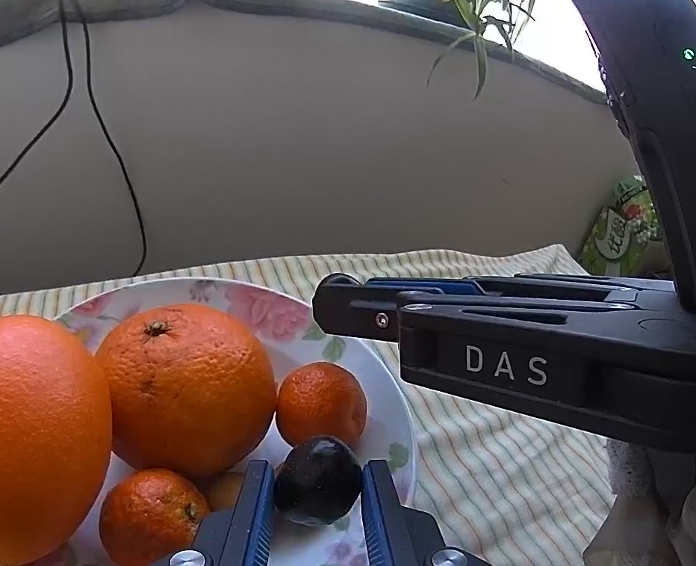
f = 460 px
The spot at (301, 283) is farther from the camera than the spot at (131, 426) by 0.169 metres.
The spot at (322, 170) is farther from the camera than the spot at (54, 139) by 0.154 metres.
The spot at (348, 377) is farther from the camera than the spot at (639, 425) by 0.109 metres.
The distance between the lens and the spot at (422, 98) is 0.499 metres.
As the crow flies, the spot at (422, 98) to the spot at (348, 377) is 0.420 metres.
